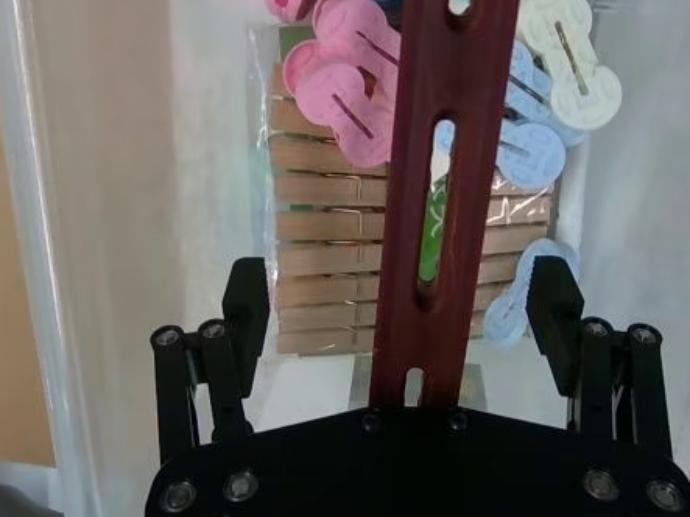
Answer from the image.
nearer to lens (the spot at pixel column 388, row 44 / the spot at pixel column 215, row 351): The spot at pixel column 215, row 351.
viewer distance to the spot at pixel column 301, row 332: 29 cm.
straight-line distance the spot at pixel column 388, row 44 to the spot at pixel column 315, row 354: 15 cm.
estimated depth of the spot at pixel column 658, row 103: 26 cm.
spatial distance the spot at pixel column 511, row 265 to the spot at pixel column 301, row 332: 10 cm.
camera-to-spot at pixel column 619, row 209 distance: 29 cm.
the spot at pixel column 511, row 265 observed depth: 29 cm.
